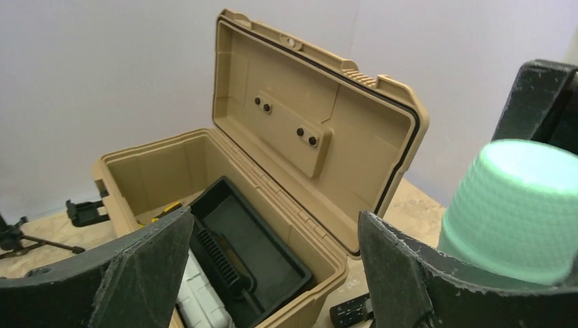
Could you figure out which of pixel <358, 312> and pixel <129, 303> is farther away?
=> Pixel <358, 312>.
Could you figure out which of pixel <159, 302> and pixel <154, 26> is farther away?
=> Pixel <154, 26>.
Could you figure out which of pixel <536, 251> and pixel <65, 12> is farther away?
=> Pixel <65, 12>.
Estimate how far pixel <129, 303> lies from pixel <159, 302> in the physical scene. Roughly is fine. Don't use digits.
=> Two centimetres.
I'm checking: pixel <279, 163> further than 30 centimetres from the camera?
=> Yes.
